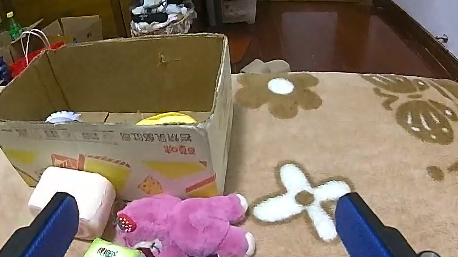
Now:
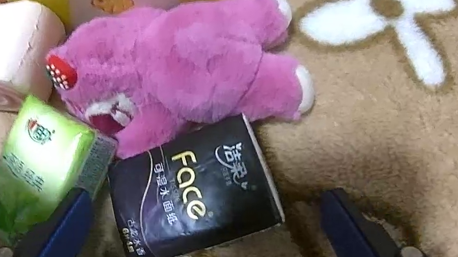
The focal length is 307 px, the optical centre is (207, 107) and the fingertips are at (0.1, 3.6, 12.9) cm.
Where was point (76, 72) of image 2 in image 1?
[136, 224]
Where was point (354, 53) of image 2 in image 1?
[281, 225]
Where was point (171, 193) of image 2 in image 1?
out of view
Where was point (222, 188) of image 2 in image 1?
out of view
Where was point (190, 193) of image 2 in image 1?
out of view
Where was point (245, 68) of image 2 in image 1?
[220, 233]
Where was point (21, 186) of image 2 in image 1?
out of view
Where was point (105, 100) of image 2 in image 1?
[149, 240]
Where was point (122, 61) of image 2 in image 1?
[160, 223]
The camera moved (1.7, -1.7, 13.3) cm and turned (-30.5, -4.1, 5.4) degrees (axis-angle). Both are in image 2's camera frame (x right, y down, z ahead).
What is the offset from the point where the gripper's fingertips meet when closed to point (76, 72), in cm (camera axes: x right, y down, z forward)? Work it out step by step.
Match in image 1: (136, 224)
Lens distortion: large, but it mostly cancels out here
Corrected for the turn = (136, 224) rotated by (30.5, 4.1, -5.4) degrees = (166, 59)
Parallax in x = 166 - 76 = 90 px
Pixels from centre = 166 - 207 = -41 px
Depth = (focal length * move right - pixels from centre * move ahead) / parallax = (307 * 1.7 - (-41) * 13.3) / 90 = (521.9 - (-545.3)) / 90 = 1067.2 / 90 = 11.9 cm
Right of the camera ~ -5.5 cm
Down from the camera ~ -1.5 cm
From the fingertips = (right, down, depth) - fingertips = (-5.5, -1.5, 11.9) - (0.1, 3.6, 12.9) = (-5.6, -5.1, -1.0) cm
Between the fingers? no
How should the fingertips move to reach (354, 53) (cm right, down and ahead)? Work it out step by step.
Match in image 1: (281, 225)
Lens distortion: too large to triangulate
Depth by eye ~ 13.7 cm
Right of the camera ~ 7.3 cm
Down from the camera ~ -2.7 cm
From the fingertips = (right, down, depth) - fingertips = (7.3, -2.7, 13.7) - (0.1, 3.6, 12.9) = (7.2, -6.3, 0.8) cm
Between the fingers? no
